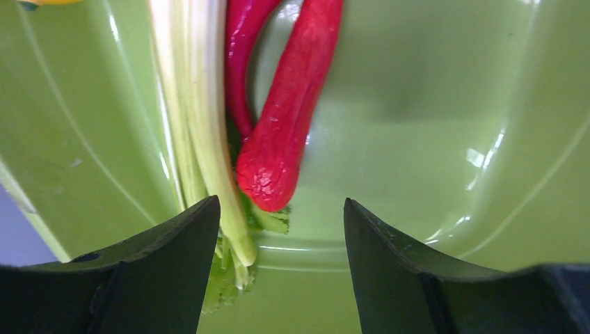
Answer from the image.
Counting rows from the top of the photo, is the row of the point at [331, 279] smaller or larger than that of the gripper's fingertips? Larger.
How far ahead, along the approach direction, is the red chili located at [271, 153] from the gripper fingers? 0.032 meters.
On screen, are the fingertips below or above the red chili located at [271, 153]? Below.
